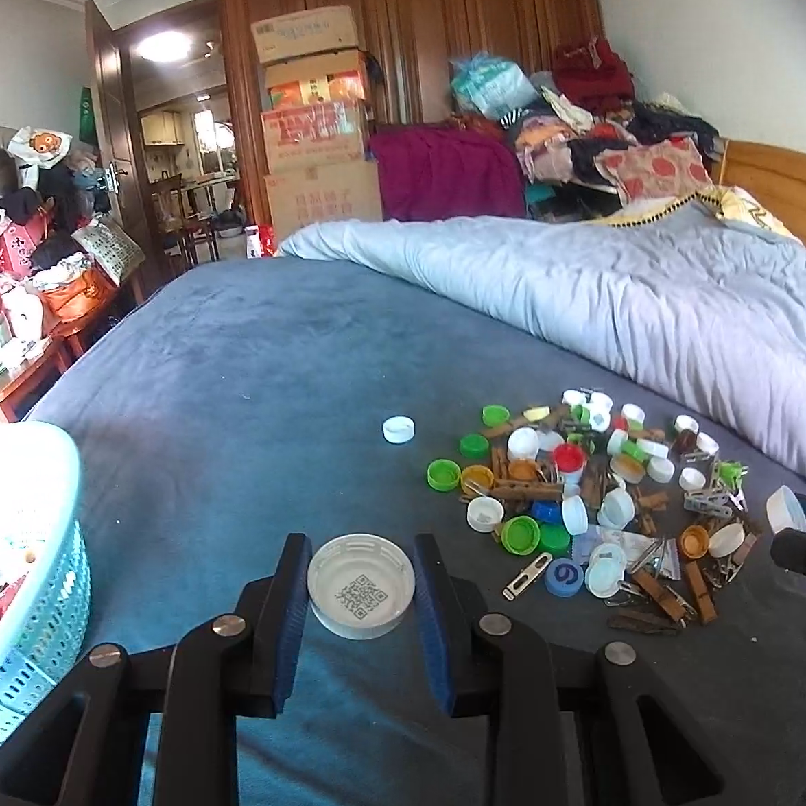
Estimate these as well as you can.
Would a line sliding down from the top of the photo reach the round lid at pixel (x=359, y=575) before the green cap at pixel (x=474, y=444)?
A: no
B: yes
A
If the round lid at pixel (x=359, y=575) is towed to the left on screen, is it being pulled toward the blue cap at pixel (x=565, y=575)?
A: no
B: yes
A
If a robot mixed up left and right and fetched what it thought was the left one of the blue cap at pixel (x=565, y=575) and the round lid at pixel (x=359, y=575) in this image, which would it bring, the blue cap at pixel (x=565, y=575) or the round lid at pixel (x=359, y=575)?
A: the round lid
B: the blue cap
B
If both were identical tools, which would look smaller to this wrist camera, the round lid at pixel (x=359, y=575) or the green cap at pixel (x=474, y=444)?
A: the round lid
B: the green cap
B
